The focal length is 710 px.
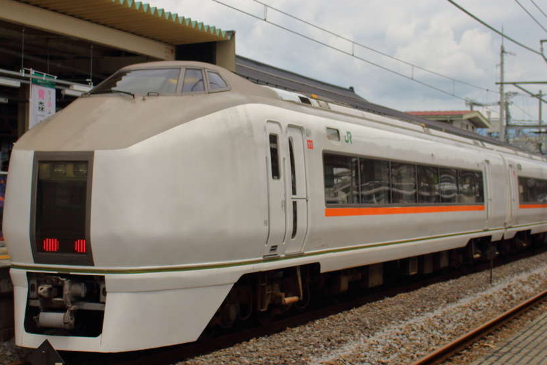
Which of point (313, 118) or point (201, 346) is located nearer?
point (201, 346)

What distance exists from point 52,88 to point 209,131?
6130 millimetres

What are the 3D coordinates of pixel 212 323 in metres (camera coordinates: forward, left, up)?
(8.16, 0.70, -1.62)

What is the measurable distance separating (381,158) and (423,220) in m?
2.02

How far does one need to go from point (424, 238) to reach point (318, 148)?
433 cm

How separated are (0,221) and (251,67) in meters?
6.63

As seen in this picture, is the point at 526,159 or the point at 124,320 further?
the point at 526,159

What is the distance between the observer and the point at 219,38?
48.9 ft

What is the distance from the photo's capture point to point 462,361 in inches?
314

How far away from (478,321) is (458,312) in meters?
0.51

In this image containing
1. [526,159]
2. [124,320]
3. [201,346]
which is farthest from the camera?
[526,159]

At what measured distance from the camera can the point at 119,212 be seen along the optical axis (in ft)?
22.3

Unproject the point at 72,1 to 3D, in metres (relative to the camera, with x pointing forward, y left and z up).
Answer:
(12.15, 3.44, 3.10)

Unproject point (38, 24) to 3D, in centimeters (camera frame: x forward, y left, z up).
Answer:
(1219, 403, 272)

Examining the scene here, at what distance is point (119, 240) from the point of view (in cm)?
679

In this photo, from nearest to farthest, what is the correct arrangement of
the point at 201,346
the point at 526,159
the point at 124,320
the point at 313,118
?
the point at 124,320
the point at 201,346
the point at 313,118
the point at 526,159

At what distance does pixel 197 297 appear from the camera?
736 centimetres

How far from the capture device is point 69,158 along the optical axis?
23.0 ft

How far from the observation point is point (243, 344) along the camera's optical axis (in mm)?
8083

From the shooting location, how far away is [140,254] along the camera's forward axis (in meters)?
6.85

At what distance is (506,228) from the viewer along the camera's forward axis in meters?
17.8

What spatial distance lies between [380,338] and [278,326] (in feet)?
4.33

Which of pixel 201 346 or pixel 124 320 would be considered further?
pixel 201 346
